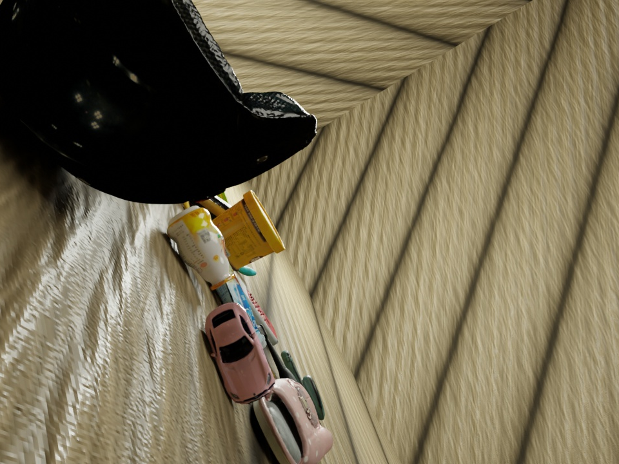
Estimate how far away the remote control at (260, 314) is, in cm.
104.0
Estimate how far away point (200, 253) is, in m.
0.745
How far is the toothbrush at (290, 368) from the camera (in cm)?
94.3
